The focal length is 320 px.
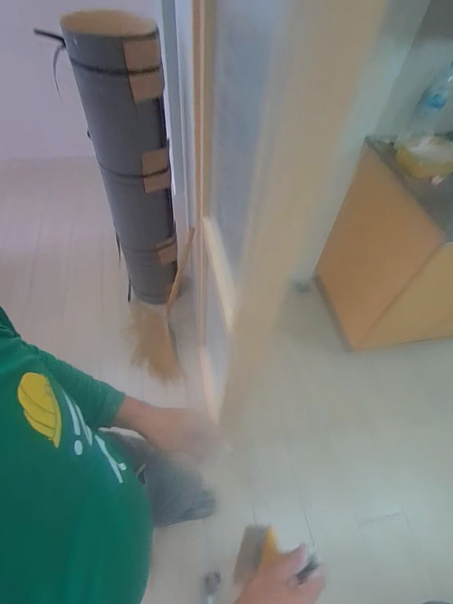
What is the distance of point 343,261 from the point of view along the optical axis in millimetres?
1352

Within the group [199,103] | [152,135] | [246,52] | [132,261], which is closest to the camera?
[246,52]

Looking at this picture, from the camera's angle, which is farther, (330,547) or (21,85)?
(330,547)

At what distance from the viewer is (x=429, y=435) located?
1.468 metres

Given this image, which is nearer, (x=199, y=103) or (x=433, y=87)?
(x=199, y=103)

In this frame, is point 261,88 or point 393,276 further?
point 393,276

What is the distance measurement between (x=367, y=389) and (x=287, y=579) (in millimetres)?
1169

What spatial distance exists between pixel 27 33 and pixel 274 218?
85.1 cm

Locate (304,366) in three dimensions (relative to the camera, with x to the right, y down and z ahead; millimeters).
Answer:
(348, 285, 1412)

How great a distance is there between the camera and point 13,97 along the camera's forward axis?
1.095 meters

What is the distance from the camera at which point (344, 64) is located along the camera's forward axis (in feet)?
1.717

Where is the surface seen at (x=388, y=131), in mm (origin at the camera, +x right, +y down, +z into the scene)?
(631, -665, 1232)

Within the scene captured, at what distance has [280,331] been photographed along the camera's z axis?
54.93 inches

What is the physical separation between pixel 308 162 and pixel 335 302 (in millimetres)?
724

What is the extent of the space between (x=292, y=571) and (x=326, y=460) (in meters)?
0.947

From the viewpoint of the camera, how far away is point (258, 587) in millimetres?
447

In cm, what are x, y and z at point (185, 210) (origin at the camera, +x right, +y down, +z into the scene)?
(-24.7, -56.1, 194.4)

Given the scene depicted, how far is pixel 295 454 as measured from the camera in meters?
1.329

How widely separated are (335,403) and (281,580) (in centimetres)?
104.6

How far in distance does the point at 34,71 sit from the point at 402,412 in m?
1.937

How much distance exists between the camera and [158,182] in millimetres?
1130

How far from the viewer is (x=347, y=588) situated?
3.627ft

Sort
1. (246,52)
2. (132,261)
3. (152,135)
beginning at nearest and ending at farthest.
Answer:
(246,52), (152,135), (132,261)
